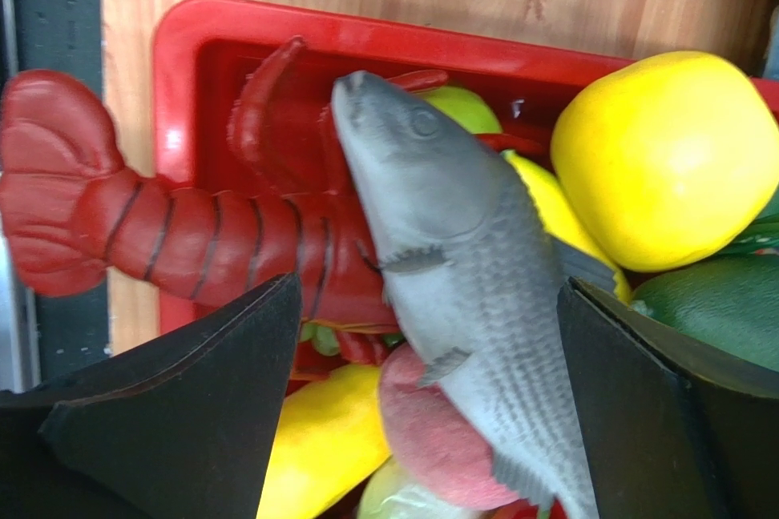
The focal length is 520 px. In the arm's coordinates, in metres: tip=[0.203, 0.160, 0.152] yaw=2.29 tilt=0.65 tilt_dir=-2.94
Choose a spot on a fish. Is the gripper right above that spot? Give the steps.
Fish: at (475, 267)
Where the gripper would land: (415, 276)
Offset right in the picture ≈ 0.019 m
Offset up in the picture ≈ 0.002 m
Picture right, in the arm's axes = (cos(yaw), sin(yaw)) = (cos(2.29), sin(2.29)) = (-0.659, 0.752)
Picture up, in the arm's axes = (-sin(yaw), cos(yaw)) = (-0.752, -0.659)
Move = offset right × picture right + offset up × picture up = 0.019 × (-0.659, 0.752) + 0.002 × (-0.752, -0.659) = (-0.014, 0.013) m
Goal = tip + move = (0.203, 0.160) + (-0.014, 0.013) = (0.189, 0.173) m
Length of the move = √((-0.014)² + 0.013²) = 0.019 m
Lined up (within 0.02 m)? 0.019 < 0.02, so yes
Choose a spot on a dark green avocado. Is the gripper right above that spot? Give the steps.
Dark green avocado: at (764, 305)
Where the gripper would land: (415, 276)
Offset right in the picture ≈ 0.115 m
Offset up in the picture ≈ -0.017 m
Picture right, in the arm's axes = (cos(yaw), sin(yaw)) = (cos(2.29), sin(2.29)) = (-0.659, 0.752)
Picture up, in the arm's axes = (-sin(yaw), cos(yaw)) = (-0.752, -0.659)
Move = offset right × picture right + offset up × picture up = 0.115 × (-0.659, 0.752) + (-0.017) × (-0.752, -0.659) = (-0.063, 0.098) m
Goal = tip + move = (0.203, 0.160) + (-0.063, 0.098) = (0.140, 0.258) m
Length of the move = √((-0.063)² + 0.098²) = 0.117 m
Lined up (within 0.02 m)? 0.117 ≥ 0.02, so no
